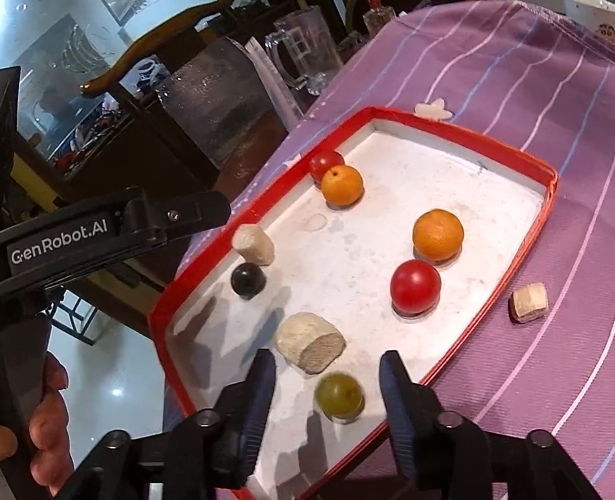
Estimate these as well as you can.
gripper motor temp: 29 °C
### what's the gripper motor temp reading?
29 °C

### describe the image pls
A hand-held gripper is over a shallow white tray holding small round fruit-like items and pale chunks, on a striped cloth.

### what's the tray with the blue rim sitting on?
The rim is red; it's on a purple striped cloth.

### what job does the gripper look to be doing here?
It looks to be picking up or placing a small round green item in the tray.

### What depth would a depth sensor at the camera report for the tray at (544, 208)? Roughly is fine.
~156 millimeters.

